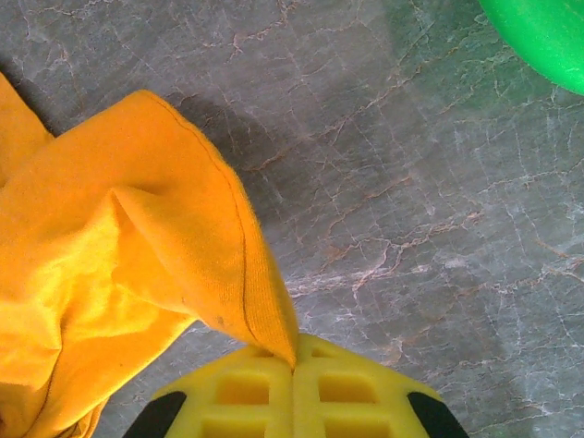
[request] How far does the point at (x=443, y=248) lie from the point of view of this shot in inches?
[reply] 8.7 inches
[request] What distance separates the point at (x=391, y=47) from the camera in inches?
[reply] 7.6 inches
[request] the depth at the point at (x=423, y=185) in inches?
[reply] 8.3 inches
[request] How far away from the viewer does the point at (x=420, y=212) sit in inches?
[reply] 8.5 inches
[request] Where along the depth axis is the point at (x=460, y=152), counting from the camera in inches?
[reply] 8.0 inches
[request] How far apart are the point at (x=423, y=185) and the point at (x=420, y=212) in real space, point to point in inches?
[reply] 0.6 inches
[request] How far does the camera sit from the point at (x=464, y=392) in inches?
[reply] 9.8 inches
[request] What's the camera's distance to the point at (x=214, y=99) in inches?
[reply] 8.5 inches
